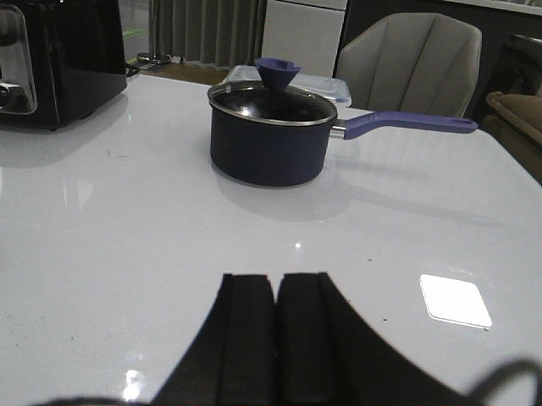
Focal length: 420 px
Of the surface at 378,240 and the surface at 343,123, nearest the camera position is the surface at 378,240.
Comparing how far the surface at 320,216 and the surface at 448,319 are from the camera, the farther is the surface at 320,216.
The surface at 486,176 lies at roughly 66 centimeters from the camera.
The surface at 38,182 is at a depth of 48 centimeters.
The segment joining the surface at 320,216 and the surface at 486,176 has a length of 33 centimeters.
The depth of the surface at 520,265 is 46 centimeters.
